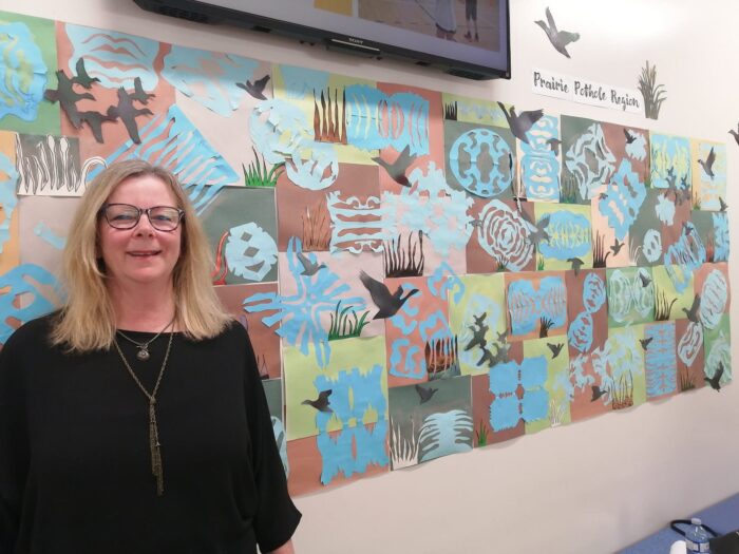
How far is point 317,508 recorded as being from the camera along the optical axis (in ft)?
4.12

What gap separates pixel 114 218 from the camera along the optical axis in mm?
923

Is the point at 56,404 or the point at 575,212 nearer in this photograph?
the point at 56,404

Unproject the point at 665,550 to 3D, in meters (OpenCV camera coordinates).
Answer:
(0.98, 0.91, 1.76)

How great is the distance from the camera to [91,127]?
1021 millimetres

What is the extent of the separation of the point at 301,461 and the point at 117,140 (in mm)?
797

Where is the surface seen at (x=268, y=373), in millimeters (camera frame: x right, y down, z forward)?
(-228, 217, 1202)

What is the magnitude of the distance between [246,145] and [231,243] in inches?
8.7

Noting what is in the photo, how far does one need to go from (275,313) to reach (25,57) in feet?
2.22

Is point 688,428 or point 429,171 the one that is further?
point 688,428

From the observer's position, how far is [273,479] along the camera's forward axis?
1.07 metres

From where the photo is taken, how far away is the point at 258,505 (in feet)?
3.43

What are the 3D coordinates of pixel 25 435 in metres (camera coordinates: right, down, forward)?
(-0.56, 0.26, 0.87)

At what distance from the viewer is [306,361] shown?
1.25 metres

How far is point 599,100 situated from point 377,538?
1529 millimetres

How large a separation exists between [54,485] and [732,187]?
2487mm

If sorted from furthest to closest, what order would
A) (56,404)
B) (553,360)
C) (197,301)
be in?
(553,360) > (197,301) > (56,404)

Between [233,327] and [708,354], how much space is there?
1913 mm

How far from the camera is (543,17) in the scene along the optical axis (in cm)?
165

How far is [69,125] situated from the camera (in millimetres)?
1002

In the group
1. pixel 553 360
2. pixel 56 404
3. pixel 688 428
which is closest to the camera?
pixel 56 404

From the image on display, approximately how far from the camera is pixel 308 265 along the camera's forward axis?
4.10 feet

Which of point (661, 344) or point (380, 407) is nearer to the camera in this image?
point (380, 407)
